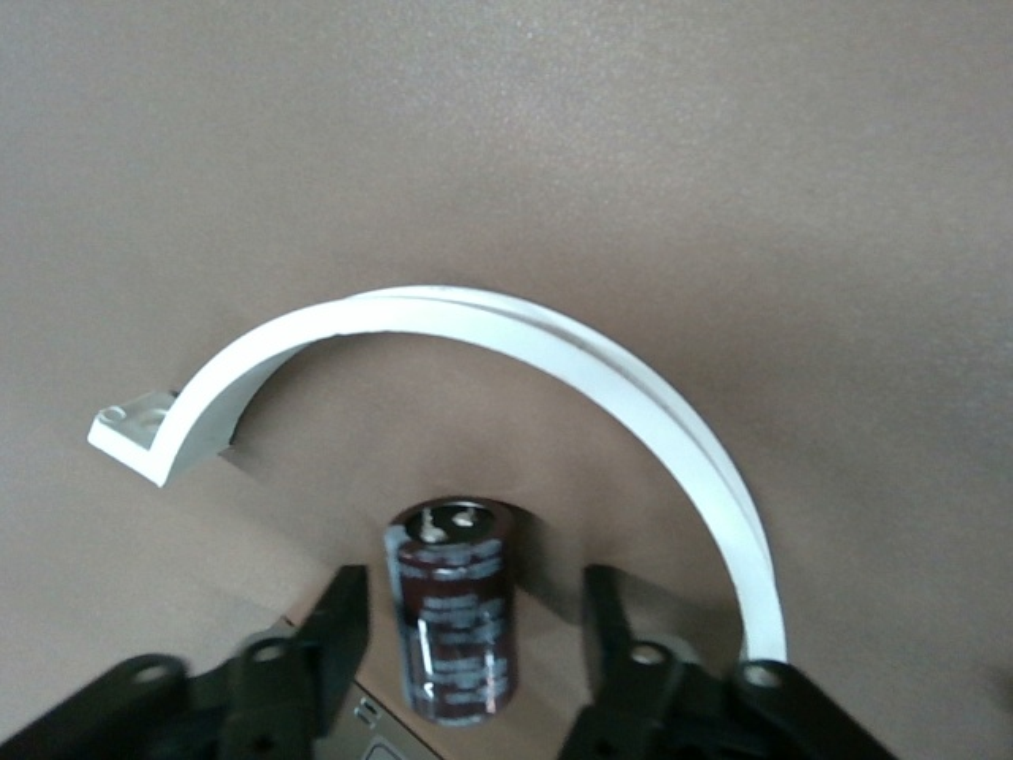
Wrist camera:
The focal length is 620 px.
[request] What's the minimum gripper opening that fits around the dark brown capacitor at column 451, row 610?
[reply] 2.7 cm
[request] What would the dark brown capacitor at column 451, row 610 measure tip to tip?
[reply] 5.1 cm
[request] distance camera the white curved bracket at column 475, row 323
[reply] 11.9 cm
